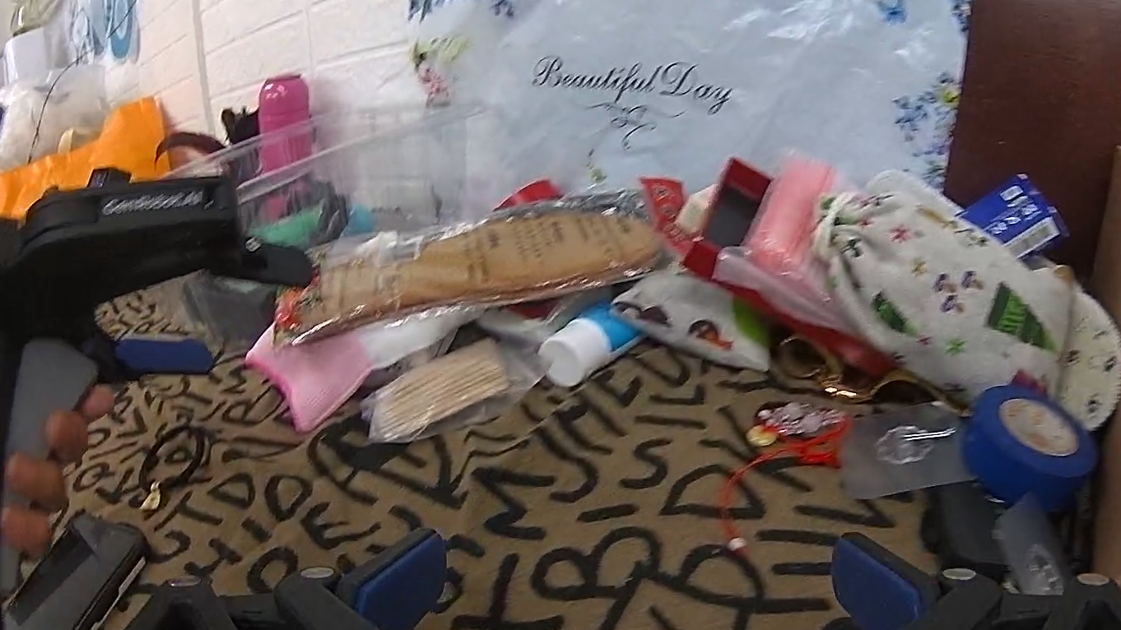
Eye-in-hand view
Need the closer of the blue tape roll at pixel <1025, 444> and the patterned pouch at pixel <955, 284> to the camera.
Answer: The blue tape roll
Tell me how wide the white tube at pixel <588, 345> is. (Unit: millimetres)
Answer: 30 millimetres
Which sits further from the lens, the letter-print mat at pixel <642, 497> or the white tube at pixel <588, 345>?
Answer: The white tube
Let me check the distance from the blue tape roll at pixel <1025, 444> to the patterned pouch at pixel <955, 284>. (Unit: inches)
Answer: 3.1 inches
